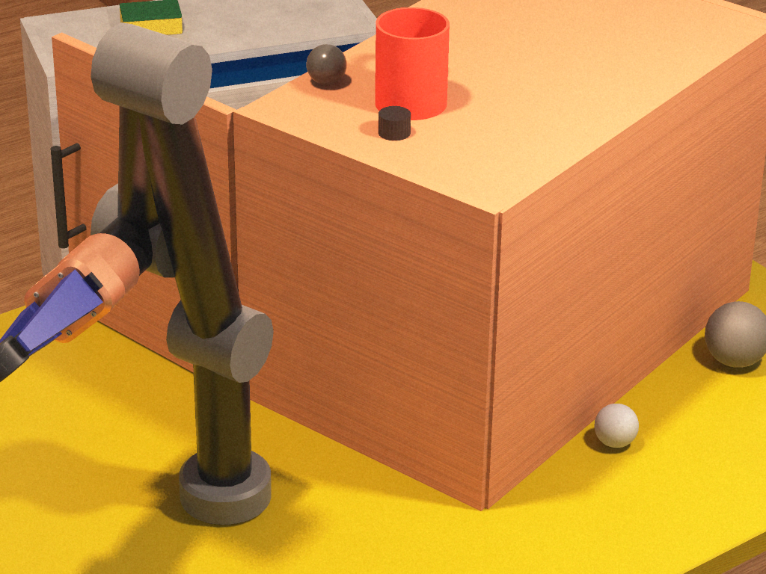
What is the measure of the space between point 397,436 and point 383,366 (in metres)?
0.078

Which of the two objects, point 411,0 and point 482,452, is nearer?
point 482,452

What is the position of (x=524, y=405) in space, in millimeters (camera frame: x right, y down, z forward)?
(137, 115, 2052)

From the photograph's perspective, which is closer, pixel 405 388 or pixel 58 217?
pixel 405 388

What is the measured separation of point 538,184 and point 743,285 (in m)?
0.537

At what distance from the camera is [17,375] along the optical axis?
2247 millimetres

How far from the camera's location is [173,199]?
5.956 feet

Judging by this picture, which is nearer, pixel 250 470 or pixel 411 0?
pixel 250 470

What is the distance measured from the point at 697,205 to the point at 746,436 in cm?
24.7

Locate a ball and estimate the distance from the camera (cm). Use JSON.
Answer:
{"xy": [616, 425], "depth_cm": 212.4}

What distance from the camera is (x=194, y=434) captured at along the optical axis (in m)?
2.163

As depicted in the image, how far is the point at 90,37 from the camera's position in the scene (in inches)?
135.88

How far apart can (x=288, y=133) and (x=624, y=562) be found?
0.515 m

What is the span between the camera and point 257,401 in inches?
86.94

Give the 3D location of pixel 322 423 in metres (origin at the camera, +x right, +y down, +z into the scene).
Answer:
(-0.062, 0.139, 2.158)

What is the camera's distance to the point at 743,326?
2.231 metres

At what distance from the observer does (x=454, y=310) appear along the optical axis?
6.452ft

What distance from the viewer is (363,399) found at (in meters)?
2.102
